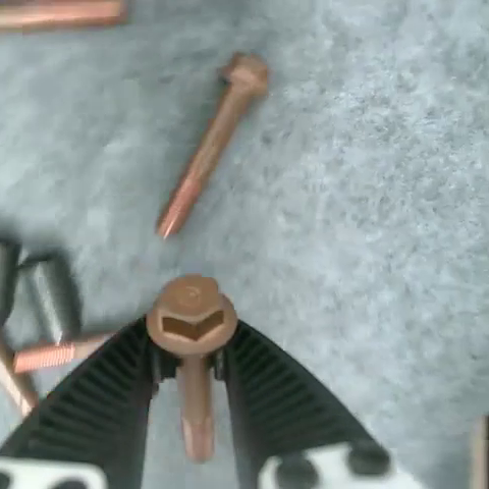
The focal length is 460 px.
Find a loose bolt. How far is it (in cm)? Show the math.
Pixel: (211, 142)
Edge pixels: (184, 222), (255, 55)
Span in the image = sqrt((255 - 184)^2 + (222 - 55)^2) = 181 px
Physical span ≈ 6.8 cm
Distance = focal length * physical span / span in the image = 460 * 6.8 / 181 = 17.3 cm
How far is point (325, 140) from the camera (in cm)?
18.1
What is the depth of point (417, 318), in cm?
20.7
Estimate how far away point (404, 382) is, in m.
0.219
